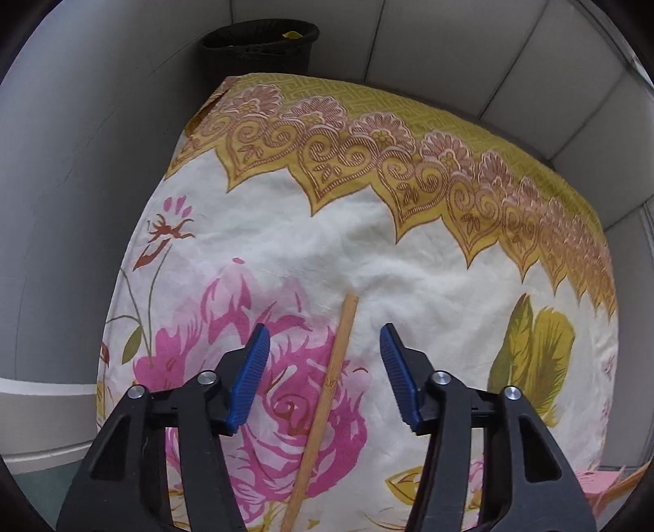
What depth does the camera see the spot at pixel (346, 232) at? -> 16.0 centimeters
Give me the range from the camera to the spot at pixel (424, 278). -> 16.0 centimeters
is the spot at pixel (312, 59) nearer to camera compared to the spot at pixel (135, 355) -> nope
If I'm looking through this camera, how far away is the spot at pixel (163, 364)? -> 12.2 centimeters
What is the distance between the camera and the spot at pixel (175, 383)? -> 12.0 centimeters
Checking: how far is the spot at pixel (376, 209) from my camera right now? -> 16.8 centimeters
